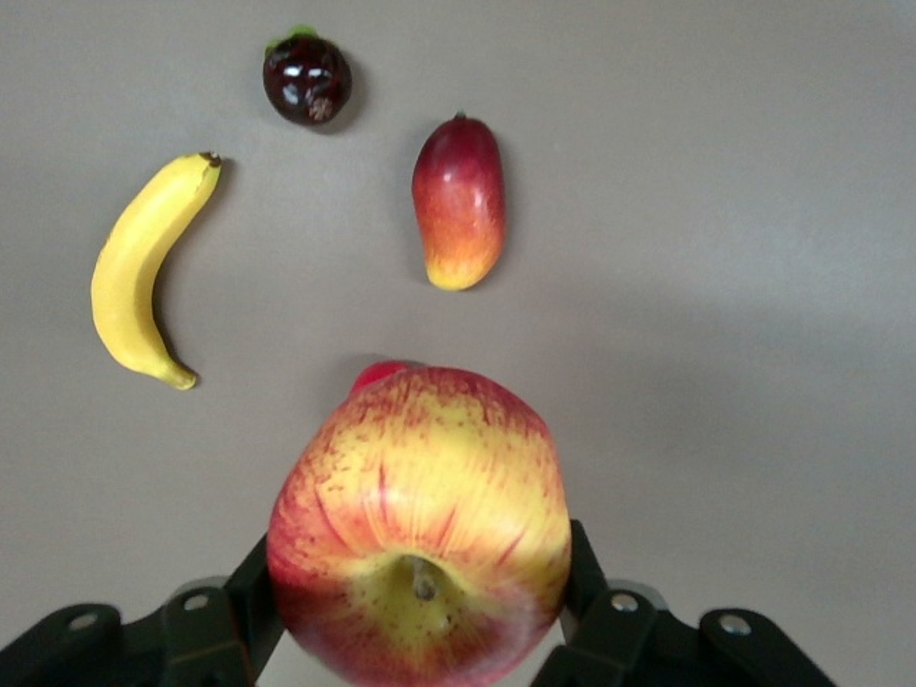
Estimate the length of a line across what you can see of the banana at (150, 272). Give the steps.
True span ~ 16.3 cm
Opposite edges: (139, 372), (163, 168)
Span in the image = sqrt((163 - 139)**2 + (372 - 168)**2) = 205 px
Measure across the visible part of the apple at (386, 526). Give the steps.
True span ~ 6.8 cm
Opposite edges: (268, 526), (568, 526)
Span in the image = 568 - 268 = 300 px
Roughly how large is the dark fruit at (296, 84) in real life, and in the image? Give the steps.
True span ~ 5.8 cm
Opposite edges: (271, 101), (343, 56)
Span in the image = sqrt((343 - 271)**2 + (101 - 56)**2) = 85 px
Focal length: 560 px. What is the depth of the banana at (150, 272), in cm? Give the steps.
Depth = focal length * true span / span in the image = 560 * 16.3 / 205 = 44.5 cm
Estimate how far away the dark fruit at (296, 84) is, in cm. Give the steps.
Depth = focal length * true span / span in the image = 560 * 5.8 / 85 = 38.2 cm
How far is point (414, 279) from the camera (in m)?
0.450
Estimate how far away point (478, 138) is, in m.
0.381
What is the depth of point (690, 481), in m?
0.480
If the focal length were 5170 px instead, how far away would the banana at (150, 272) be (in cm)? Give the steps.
Depth = focal length * true span / span in the image = 5170 * 16.3 / 205 = 411.1 cm
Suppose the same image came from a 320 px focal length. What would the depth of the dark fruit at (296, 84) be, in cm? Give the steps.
Depth = focal length * true span / span in the image = 320 * 5.8 / 85 = 21.8 cm
